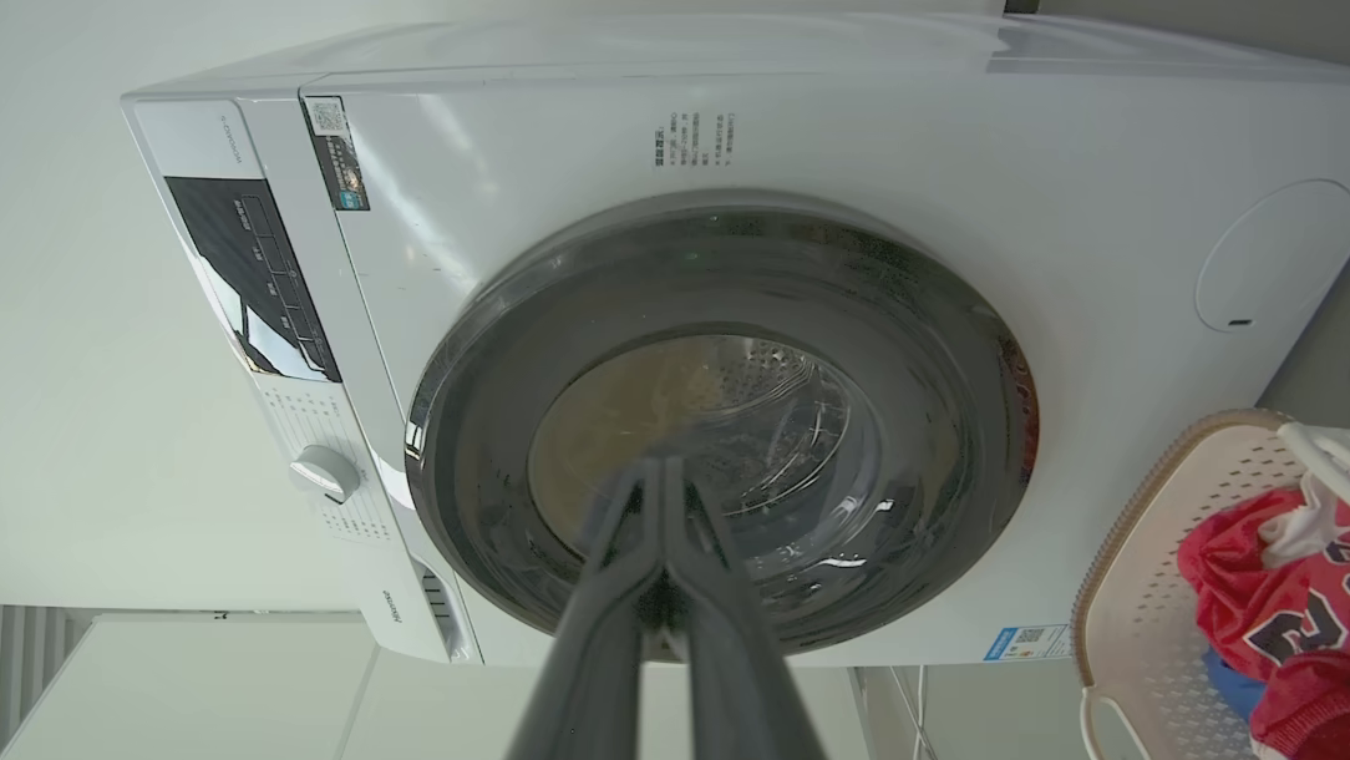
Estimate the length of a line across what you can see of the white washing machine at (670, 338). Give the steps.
True size ≈ 80.7 cm
Opposite edges: (228, 337), (1293, 341)
Apparent size = √((1293 − 228)² + (341 − 337)²) = 1065 px
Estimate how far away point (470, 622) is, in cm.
66.7
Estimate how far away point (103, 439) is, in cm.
124.8
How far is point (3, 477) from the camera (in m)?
1.318
